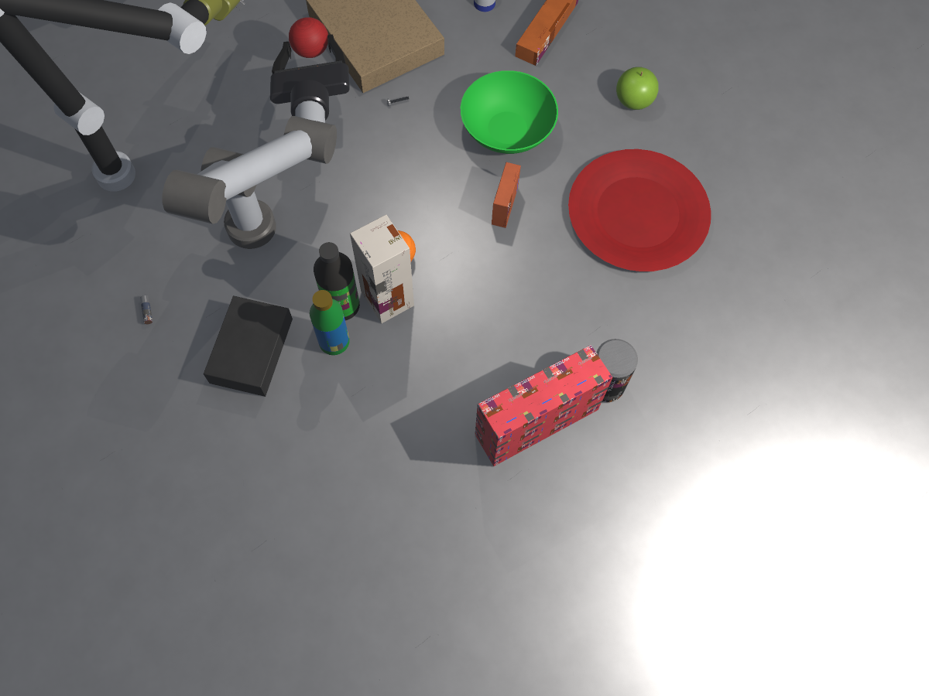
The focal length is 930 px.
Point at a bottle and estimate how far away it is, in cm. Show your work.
Location: (337, 278)
Edges: (317, 286), (354, 276)
Size in the image = sqrt((354 - 317)**2 + (286 - 276)**2) = 38 px
Actual size ~ 6.0 cm
Depth = focal length * actual size / size in the image = 930 * 6.0 / 38 = 146.8 cm
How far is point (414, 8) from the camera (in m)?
1.814
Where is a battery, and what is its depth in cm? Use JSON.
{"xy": [146, 309], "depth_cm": 158.6}
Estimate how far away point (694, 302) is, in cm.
162.3
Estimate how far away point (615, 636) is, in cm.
140.0
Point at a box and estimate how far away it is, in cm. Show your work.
Location: (248, 346)
Edges: (233, 388), (263, 302)
Size in the image = sqrt((263 - 233)**2 + (388 - 302)**2) = 91 px
Actual size ~ 15.4 cm
Depth = focal length * actual size / size in the image = 930 * 15.4 / 91 = 157.4 cm
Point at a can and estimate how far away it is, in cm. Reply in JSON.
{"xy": [618, 366], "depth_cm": 144.2}
